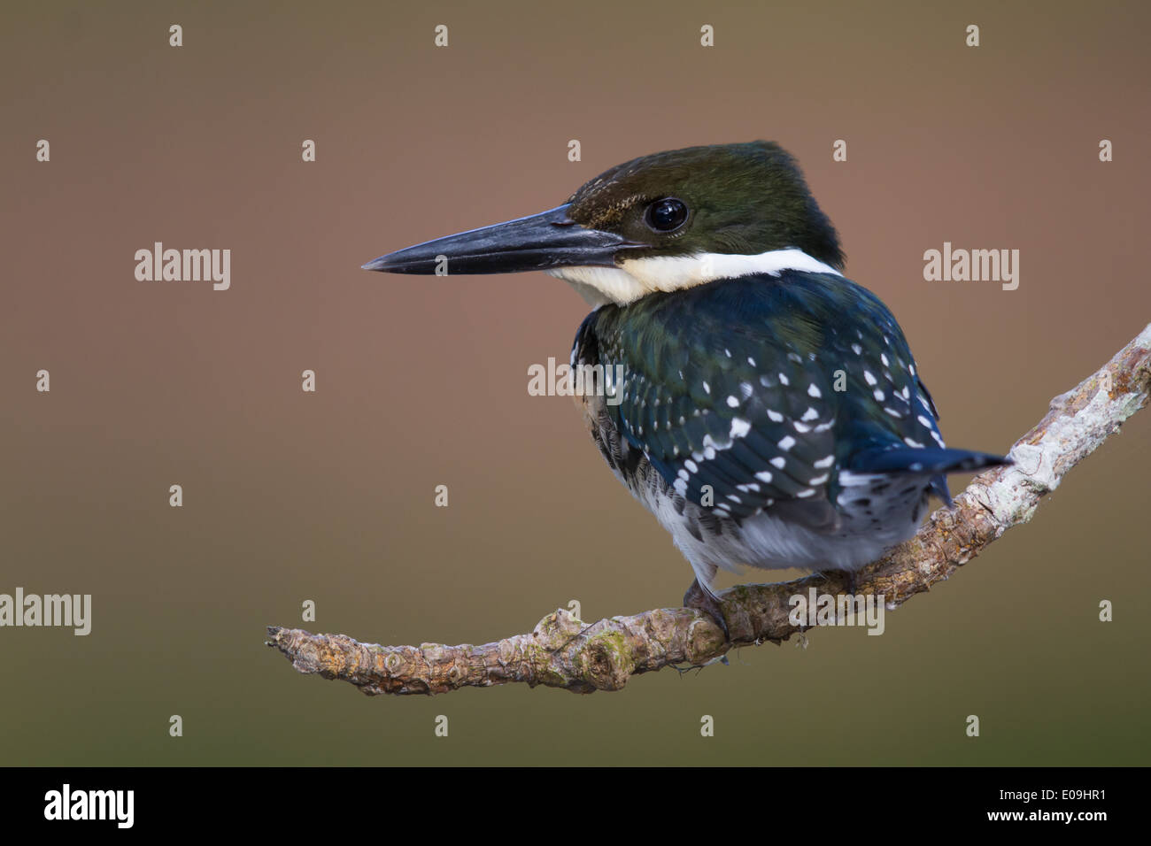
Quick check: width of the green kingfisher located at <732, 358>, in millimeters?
64 mm
